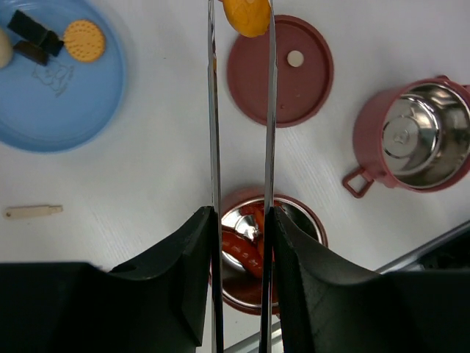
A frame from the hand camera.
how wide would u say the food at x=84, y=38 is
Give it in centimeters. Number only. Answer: 4.8
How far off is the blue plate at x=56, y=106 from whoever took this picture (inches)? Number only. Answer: 14.3
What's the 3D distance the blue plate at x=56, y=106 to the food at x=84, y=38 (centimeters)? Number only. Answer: 9.2
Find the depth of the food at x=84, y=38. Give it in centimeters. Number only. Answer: 34.6
